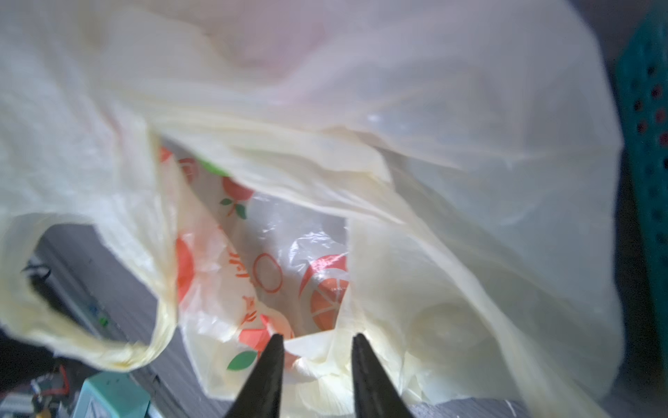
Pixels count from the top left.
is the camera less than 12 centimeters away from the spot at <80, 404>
no
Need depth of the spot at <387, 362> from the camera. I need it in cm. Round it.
13
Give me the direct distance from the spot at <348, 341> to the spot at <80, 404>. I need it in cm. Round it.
30
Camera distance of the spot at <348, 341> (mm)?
134
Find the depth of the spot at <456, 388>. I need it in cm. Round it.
12
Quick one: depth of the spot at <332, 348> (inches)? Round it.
5
